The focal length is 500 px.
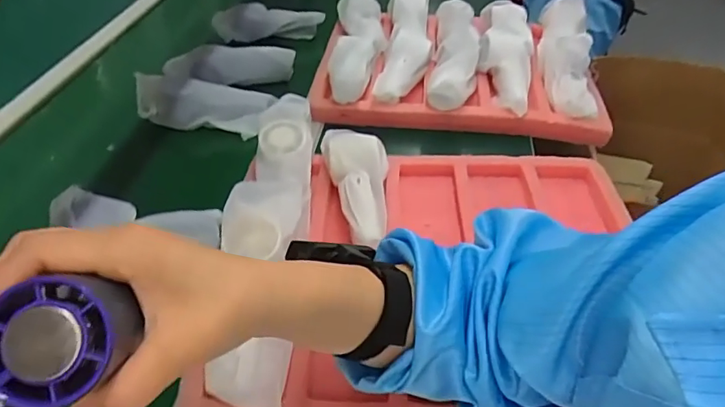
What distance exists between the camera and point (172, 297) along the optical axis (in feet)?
0.779

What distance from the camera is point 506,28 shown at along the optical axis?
778 mm

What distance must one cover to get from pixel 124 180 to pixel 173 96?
13.4cm

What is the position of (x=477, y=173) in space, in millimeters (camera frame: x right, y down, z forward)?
(141, -38, 615)

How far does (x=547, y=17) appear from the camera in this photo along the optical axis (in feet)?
2.688

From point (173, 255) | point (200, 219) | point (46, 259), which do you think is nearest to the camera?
point (46, 259)

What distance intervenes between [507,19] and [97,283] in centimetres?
74.5

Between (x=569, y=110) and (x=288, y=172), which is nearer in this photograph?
(x=288, y=172)

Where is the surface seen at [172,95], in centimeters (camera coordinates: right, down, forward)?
(-26.3, -14.9, 68.7)

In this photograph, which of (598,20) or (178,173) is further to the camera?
(598,20)

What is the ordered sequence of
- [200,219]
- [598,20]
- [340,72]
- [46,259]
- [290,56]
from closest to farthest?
1. [46,259]
2. [200,219]
3. [340,72]
4. [290,56]
5. [598,20]

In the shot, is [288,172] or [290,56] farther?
[290,56]

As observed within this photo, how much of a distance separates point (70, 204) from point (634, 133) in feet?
4.279

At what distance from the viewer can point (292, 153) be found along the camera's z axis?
0.562m

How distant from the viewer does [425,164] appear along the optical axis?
2.023 feet

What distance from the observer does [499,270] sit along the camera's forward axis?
349 millimetres

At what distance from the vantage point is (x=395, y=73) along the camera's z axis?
726 millimetres

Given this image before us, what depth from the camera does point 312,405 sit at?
1.329ft

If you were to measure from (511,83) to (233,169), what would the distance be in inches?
15.99

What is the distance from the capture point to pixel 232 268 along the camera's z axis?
0.258 metres

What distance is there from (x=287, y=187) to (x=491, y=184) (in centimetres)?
25.9

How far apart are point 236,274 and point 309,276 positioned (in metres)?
0.049

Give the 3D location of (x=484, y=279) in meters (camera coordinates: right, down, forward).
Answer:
(0.085, 0.053, 0.352)
